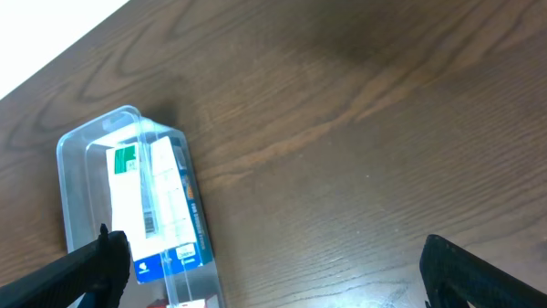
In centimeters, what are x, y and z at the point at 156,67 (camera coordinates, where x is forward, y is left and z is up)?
(44.5, 17.7, 13.1)

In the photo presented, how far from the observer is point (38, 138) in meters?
0.521

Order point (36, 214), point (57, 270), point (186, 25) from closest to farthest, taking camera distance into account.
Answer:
point (57, 270), point (186, 25), point (36, 214)

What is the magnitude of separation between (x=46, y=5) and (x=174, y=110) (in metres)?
0.268

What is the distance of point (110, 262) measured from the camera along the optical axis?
86mm

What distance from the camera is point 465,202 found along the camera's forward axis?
0.296m

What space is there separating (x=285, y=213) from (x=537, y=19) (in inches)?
12.91

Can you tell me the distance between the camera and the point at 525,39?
289 mm

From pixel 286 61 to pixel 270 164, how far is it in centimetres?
13.1

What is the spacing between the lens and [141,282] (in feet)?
1.247

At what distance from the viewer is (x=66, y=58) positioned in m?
0.515

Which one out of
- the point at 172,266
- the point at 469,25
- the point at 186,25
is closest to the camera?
the point at 469,25

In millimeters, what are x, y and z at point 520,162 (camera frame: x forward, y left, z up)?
(283, -239, -8)

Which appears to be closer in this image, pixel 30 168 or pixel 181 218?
pixel 181 218

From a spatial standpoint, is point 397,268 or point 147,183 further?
point 147,183

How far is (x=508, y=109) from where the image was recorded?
290 mm

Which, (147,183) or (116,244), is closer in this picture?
(116,244)

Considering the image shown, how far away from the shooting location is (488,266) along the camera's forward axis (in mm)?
70

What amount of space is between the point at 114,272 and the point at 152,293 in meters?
0.381

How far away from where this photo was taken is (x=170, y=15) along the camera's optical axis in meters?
0.444

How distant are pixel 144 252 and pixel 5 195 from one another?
0.370 metres

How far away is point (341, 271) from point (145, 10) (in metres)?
0.472

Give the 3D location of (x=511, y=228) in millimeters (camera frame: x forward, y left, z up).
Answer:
(281, -229, -72)
